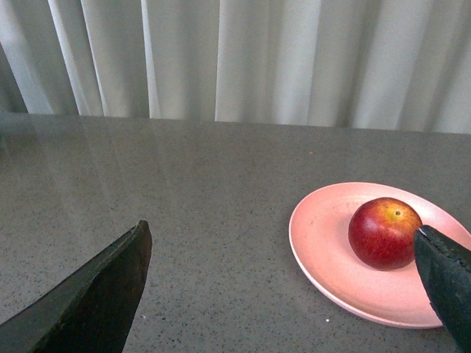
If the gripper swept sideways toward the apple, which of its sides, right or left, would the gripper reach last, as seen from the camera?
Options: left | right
right
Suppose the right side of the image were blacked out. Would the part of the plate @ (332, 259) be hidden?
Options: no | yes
yes
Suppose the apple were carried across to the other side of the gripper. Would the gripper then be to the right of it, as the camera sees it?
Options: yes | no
yes
